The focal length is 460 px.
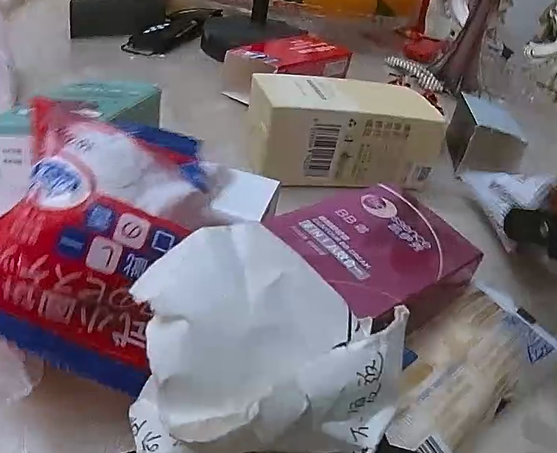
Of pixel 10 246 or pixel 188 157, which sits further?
pixel 188 157

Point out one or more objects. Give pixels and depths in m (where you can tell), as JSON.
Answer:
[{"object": "magenta box", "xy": [383, 251], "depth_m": 0.159}, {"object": "clear cracker wrapper", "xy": [471, 369]}, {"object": "crumpled white paper bag", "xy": [264, 347], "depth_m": 0.084}]

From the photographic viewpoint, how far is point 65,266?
0.097m

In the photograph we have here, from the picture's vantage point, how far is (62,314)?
0.317ft

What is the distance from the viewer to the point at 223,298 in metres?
0.085

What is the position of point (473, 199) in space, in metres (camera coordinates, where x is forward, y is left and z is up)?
(0.264, -0.120, 0.020)

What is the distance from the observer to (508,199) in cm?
22.5

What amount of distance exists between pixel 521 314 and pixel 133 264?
153mm

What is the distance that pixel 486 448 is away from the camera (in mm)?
134

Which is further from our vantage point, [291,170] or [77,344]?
[291,170]

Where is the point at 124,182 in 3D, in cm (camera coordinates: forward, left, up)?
(11.0, 3.8, 1.2)

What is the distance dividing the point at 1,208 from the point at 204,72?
0.244 meters

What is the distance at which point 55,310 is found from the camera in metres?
0.096

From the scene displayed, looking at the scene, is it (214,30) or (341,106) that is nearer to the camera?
(341,106)

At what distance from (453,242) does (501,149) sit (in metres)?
0.133

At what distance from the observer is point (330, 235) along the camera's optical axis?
0.528 ft

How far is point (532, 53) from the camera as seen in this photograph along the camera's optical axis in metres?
1.155

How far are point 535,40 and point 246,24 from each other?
1.286 m
